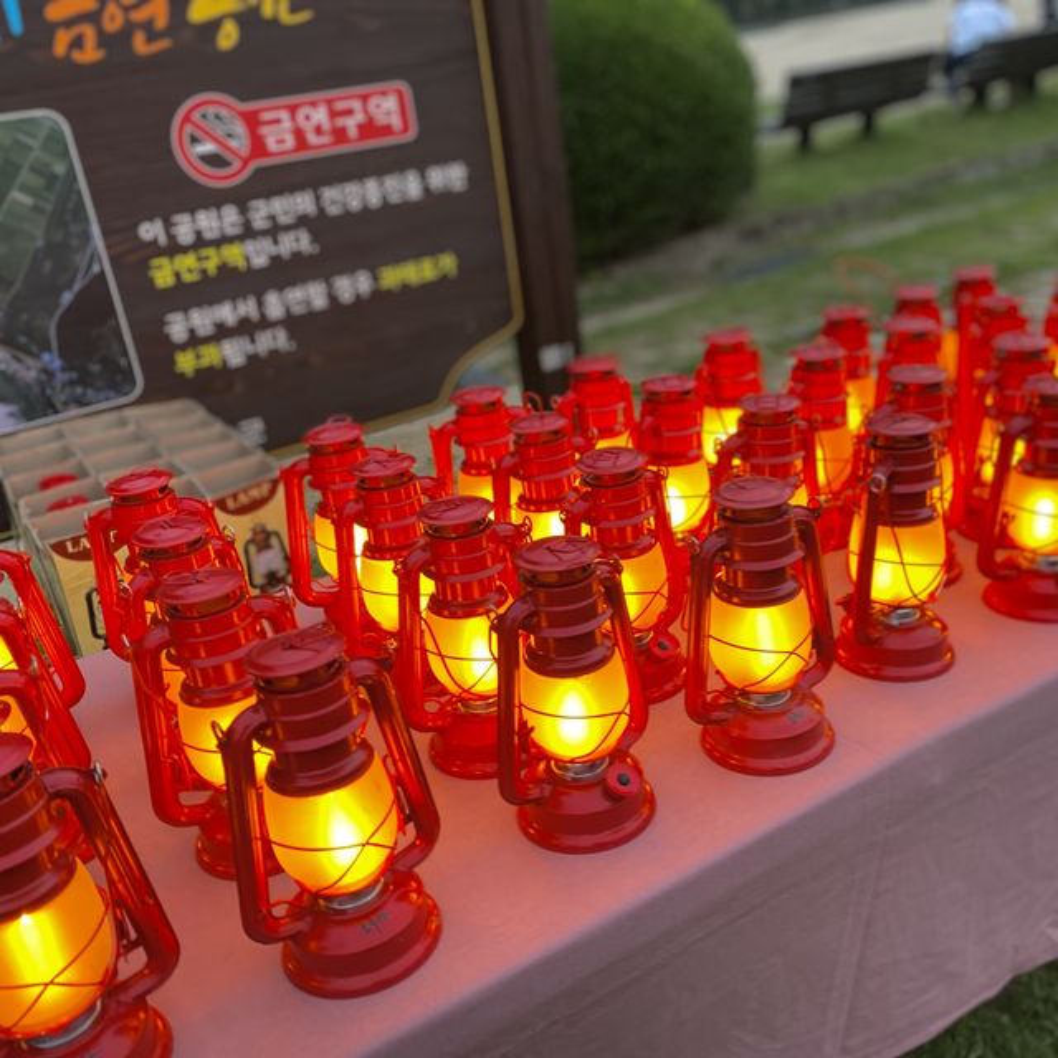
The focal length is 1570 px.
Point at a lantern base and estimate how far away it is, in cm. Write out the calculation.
Location: (364, 941)
Opposite edges: (288, 976), (437, 906)
Apparent span = √((437 - 288)² + (976 - 906)²) = 165 px
Actual span ≈ 8.6 cm
Depth = focal length · actual span / apparent span = 1570 · 8.6 / 165 = 81.8 cm
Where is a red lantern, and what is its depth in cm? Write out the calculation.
Location: (333, 820)
Opposite edges: (300, 632), (359, 992)
Apparent span = √((359 - 300)² + (992 - 632)²) = 365 px
Actual span ≈ 18.5 cm
Depth = focal length · actual span / apparent span = 1570 · 18.5 / 365 = 79.6 cm
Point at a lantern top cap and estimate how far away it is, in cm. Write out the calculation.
Location: (295, 653)
Opposite edges: (247, 667), (343, 642)
Apparent span = √((343 - 247)² + (667 - 642)²) = 99 px
Actual span ≈ 4.8 cm
Depth = focal length · actual span / apparent span = 1570 · 4.8 / 99 = 76.1 cm
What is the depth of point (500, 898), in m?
0.867
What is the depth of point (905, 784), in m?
0.941
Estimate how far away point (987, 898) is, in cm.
104.0
